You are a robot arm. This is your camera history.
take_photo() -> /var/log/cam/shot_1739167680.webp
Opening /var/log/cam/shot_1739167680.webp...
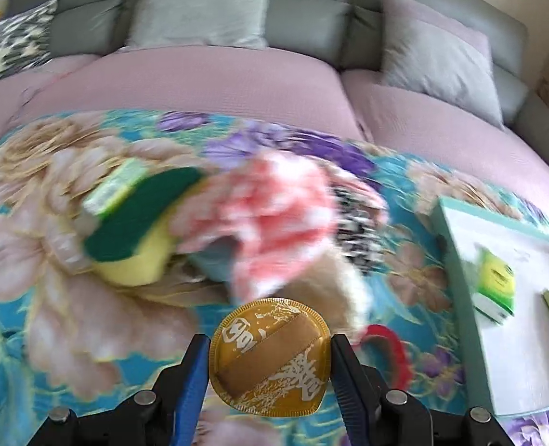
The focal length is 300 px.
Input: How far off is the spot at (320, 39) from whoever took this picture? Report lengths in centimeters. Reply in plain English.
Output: Depth: 80.6 centimetres.
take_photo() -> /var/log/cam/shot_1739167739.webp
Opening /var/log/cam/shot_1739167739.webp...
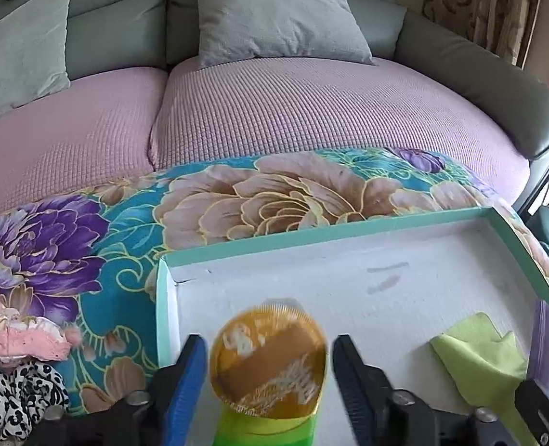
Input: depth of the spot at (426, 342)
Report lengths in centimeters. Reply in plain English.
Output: I'd say 16.8 centimetres.
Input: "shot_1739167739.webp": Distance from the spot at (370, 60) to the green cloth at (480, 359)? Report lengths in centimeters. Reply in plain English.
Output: Estimated: 69.2 centimetres.
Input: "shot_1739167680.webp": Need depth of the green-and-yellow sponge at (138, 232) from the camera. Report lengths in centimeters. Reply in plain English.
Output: Looks like 17.0 centimetres.
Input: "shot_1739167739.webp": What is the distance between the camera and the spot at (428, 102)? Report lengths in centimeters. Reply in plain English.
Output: Looks like 49.3 centimetres.
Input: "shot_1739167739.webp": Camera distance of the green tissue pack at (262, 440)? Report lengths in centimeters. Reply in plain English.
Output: Close to 11.0 centimetres.
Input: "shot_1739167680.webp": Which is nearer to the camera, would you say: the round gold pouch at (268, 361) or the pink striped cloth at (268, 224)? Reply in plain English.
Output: the round gold pouch
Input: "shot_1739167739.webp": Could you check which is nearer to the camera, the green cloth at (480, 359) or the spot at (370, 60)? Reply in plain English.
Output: the green cloth at (480, 359)
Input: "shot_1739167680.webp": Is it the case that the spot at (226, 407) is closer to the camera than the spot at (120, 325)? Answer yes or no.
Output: Yes
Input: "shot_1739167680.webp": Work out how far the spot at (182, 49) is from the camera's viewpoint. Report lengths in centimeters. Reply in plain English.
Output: Maybe 63.6 centimetres.
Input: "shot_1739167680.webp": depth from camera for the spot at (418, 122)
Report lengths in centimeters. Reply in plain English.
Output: It's about 52.6 centimetres away.
